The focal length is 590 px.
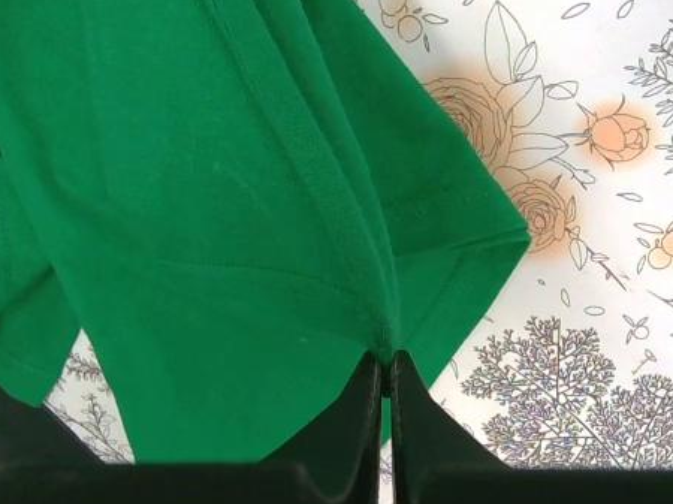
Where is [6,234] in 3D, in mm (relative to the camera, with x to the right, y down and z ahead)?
(-130, -7, 244)

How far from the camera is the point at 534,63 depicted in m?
0.192

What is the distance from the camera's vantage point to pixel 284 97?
0.568 ft

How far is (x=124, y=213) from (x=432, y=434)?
16.4cm

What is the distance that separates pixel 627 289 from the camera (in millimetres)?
208

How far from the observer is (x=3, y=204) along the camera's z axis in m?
0.241

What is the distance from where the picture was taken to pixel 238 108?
180 millimetres

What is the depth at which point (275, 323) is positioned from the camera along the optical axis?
0.227 m

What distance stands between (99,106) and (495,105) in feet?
0.436

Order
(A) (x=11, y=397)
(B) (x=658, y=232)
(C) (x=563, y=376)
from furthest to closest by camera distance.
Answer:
(A) (x=11, y=397) → (C) (x=563, y=376) → (B) (x=658, y=232)

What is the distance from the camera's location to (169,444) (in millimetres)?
271

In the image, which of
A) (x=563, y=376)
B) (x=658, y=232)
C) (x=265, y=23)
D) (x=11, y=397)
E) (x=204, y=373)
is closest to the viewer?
(x=265, y=23)

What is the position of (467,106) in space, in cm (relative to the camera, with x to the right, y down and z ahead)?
(4.5, -5.0, 20.2)

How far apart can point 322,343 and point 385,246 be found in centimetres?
7.5

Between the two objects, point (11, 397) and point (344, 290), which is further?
point (11, 397)

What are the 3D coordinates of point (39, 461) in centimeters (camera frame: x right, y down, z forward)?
(-15.4, 10.9, 31.3)

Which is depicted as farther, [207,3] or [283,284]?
[283,284]

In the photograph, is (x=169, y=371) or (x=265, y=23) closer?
(x=265, y=23)

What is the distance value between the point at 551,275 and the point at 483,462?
5.96 inches

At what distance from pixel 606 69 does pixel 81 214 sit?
7.69 inches

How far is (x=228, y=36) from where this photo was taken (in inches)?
6.80

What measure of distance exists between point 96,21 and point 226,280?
0.297 ft

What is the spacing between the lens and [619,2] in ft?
0.591
